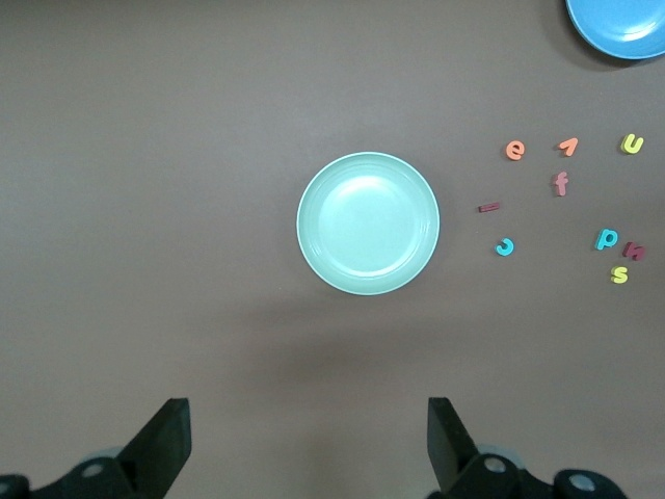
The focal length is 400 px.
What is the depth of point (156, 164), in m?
0.571
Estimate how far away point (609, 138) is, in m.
0.566
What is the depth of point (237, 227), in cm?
58.3
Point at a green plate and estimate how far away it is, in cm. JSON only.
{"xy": [368, 224], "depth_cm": 57.7}
